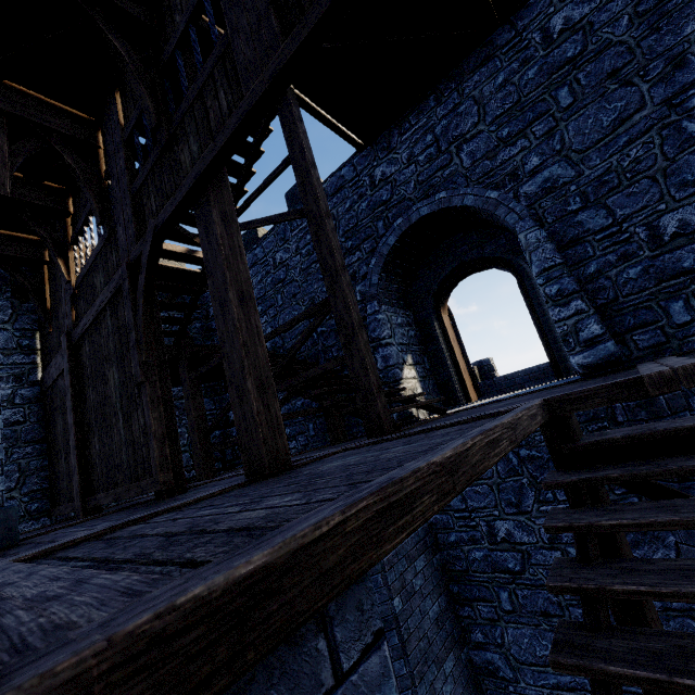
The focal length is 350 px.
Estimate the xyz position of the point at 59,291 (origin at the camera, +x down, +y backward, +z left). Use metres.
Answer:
(-1.14, -7.06, 5.86)

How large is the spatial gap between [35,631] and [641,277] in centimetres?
620

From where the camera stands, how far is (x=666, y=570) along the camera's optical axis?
6.15 feet

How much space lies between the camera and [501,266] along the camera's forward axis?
7145 millimetres

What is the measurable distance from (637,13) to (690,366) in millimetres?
5516

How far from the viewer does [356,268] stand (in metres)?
7.71

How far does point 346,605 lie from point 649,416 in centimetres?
366

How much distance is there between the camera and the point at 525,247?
5.37 meters

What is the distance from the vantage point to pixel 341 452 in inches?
152

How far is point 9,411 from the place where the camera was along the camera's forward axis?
289 inches

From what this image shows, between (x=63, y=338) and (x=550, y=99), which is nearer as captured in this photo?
(x=550, y=99)

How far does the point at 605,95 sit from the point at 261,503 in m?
6.77

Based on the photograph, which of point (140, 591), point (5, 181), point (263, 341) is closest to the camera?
point (140, 591)

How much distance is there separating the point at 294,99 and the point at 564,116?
4237 mm

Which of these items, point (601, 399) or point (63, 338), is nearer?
point (601, 399)

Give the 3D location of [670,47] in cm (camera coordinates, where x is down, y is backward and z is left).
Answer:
(-388, -450, -418)

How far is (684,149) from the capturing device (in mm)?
4402

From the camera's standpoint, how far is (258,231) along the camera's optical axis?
12594 millimetres

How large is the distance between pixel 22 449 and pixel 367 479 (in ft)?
30.2

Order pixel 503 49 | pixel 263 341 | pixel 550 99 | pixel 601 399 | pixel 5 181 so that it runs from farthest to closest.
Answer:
pixel 503 49
pixel 550 99
pixel 5 181
pixel 263 341
pixel 601 399

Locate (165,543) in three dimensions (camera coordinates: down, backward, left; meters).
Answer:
(0.69, -1.23, 0.64)

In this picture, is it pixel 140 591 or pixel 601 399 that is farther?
pixel 601 399

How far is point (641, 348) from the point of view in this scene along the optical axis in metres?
4.65
